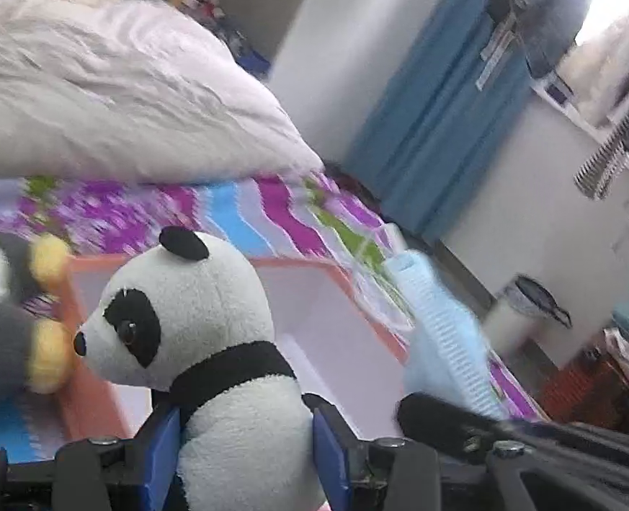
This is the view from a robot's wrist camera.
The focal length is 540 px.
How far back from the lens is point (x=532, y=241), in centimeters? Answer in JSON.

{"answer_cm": 229.8}

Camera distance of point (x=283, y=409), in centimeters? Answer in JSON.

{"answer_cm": 14.2}

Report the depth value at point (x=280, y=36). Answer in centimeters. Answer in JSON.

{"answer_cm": 192.5}

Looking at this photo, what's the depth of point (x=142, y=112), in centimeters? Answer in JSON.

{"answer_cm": 83.1}

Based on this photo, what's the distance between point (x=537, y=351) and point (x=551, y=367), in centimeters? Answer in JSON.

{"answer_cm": 10.2}

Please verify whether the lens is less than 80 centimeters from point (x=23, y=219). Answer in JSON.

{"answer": true}

